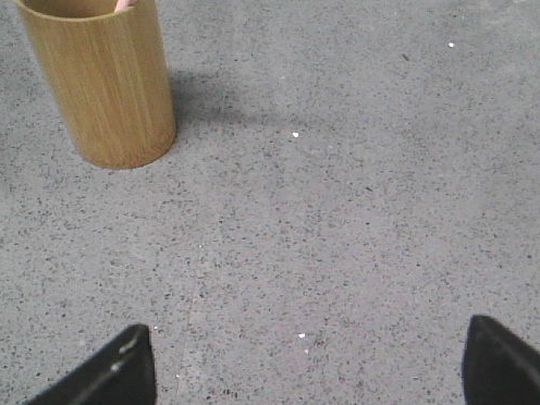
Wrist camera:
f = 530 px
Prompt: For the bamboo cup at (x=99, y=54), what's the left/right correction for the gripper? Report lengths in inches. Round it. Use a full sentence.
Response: The left/right displacement of the bamboo cup at (x=99, y=54) relative to the tool tip is 5 in left.

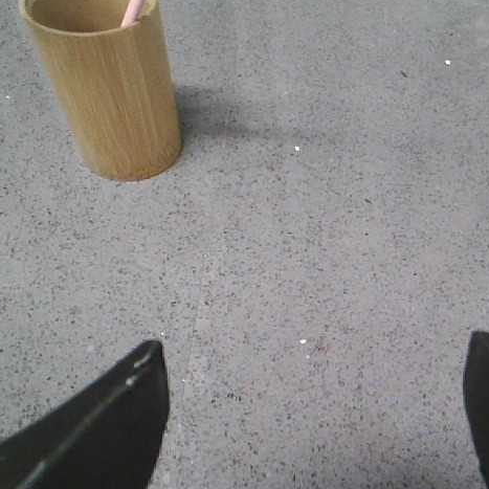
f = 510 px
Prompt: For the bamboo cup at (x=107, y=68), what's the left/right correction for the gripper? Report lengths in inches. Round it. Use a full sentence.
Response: The left/right displacement of the bamboo cup at (x=107, y=68) relative to the tool tip is 5 in left.

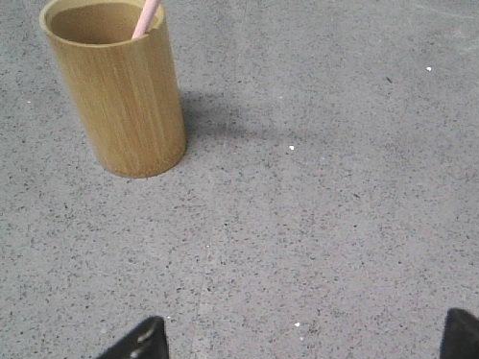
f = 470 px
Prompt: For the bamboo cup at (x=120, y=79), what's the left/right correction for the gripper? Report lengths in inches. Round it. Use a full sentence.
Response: The left/right displacement of the bamboo cup at (x=120, y=79) relative to the tool tip is 5 in left.

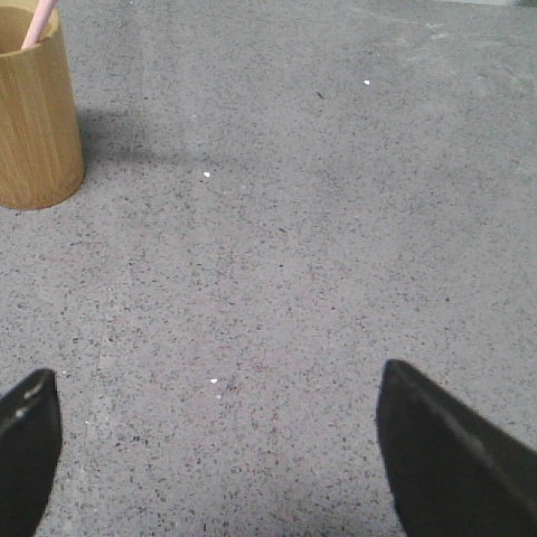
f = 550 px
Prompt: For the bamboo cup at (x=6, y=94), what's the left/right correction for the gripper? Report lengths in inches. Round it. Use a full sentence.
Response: The left/right displacement of the bamboo cup at (x=6, y=94) relative to the tool tip is 5 in left.

